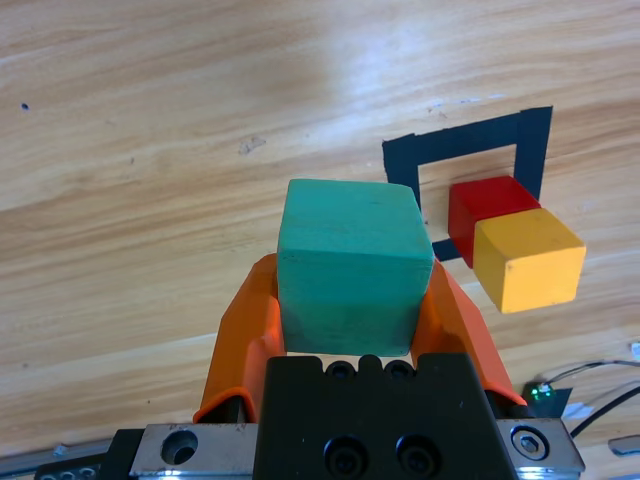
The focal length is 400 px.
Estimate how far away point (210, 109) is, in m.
0.219
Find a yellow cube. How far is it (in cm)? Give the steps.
Pixel: (527, 255)
Opposite edges: (474, 271), (585, 248)
Size in the image = √((585 − 474)² + (271 − 248)²) = 113 px
True size ≈ 5.9 cm
Depth = focal length × true size ÷ size in the image = 400 × 5.9 ÷ 113 = 20.9 cm
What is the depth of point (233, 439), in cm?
7.4
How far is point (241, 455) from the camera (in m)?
0.072
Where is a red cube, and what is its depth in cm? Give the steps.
Pixel: (476, 200)
Opposite edges: (450, 236), (514, 180)
Size in the image = √((514 − 450)² + (236 − 180)²) = 85 px
True size ≈ 5.3 cm
Depth = focal length × true size ÷ size in the image = 400 × 5.3 ÷ 85 = 24.9 cm
